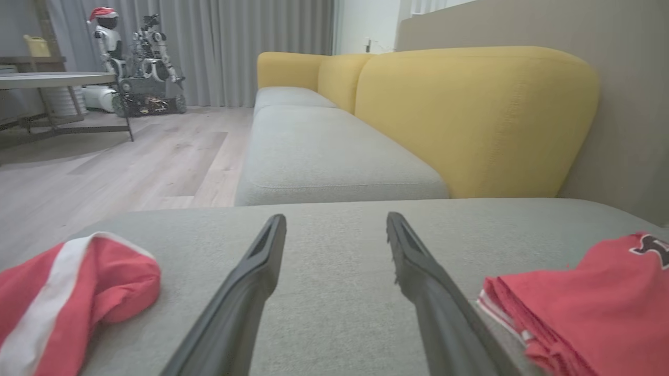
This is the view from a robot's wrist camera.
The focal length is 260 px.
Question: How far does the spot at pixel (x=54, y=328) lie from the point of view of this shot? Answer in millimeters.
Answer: 175 mm

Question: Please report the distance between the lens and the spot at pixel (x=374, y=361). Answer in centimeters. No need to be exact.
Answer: 20 cm

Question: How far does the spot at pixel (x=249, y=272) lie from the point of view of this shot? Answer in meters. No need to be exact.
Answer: 0.08 m

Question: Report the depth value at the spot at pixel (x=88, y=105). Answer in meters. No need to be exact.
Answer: 2.62 m

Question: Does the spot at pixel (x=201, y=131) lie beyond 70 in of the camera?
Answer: Yep

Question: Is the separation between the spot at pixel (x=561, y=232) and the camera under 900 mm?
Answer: Yep

